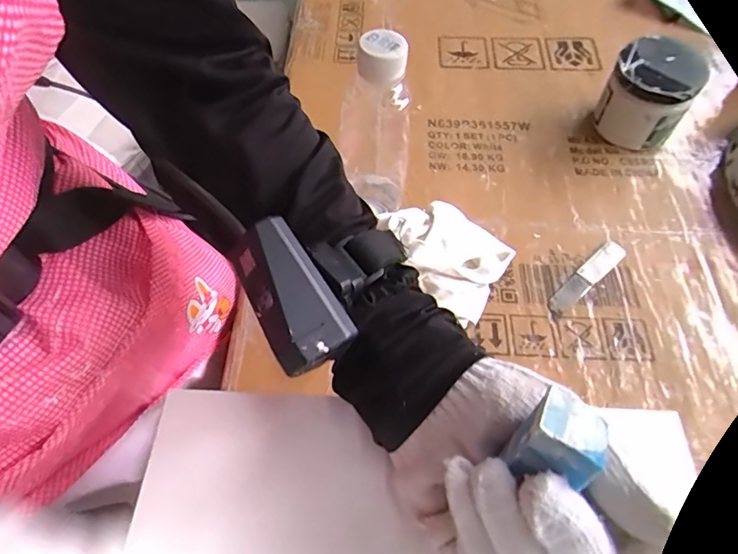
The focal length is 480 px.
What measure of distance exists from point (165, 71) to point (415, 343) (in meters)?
0.175

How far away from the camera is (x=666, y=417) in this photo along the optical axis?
0.882ft

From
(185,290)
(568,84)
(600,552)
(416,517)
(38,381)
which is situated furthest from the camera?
(568,84)

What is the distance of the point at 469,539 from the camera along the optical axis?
18.9 cm

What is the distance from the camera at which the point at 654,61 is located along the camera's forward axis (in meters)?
0.448

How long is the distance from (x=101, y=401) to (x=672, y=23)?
2.305ft

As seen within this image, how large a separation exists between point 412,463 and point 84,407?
194 millimetres

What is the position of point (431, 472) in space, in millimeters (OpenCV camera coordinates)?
(29, 90, 221)

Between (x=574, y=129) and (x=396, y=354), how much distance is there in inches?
15.40

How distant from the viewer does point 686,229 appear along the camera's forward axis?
17.44 inches

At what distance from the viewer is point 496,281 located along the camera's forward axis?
421mm

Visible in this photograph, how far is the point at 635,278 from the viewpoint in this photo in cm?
41.8

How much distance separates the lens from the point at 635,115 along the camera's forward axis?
18.30 inches

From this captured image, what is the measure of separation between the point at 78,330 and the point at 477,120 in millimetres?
415

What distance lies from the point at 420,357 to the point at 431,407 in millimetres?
24

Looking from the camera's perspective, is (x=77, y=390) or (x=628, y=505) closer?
(x=628, y=505)

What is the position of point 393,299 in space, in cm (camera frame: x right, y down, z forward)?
(1.2, 1.1, 24.1)

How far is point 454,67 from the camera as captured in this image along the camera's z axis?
56.4cm

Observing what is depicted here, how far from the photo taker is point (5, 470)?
10.28 inches

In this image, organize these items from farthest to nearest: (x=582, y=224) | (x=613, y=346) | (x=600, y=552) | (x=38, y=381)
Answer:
1. (x=582, y=224)
2. (x=613, y=346)
3. (x=38, y=381)
4. (x=600, y=552)

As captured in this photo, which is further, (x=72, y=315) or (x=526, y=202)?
(x=526, y=202)

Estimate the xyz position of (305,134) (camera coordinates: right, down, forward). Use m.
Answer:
(-0.035, -0.078, 0.264)

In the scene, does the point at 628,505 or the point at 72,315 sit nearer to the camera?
the point at 628,505
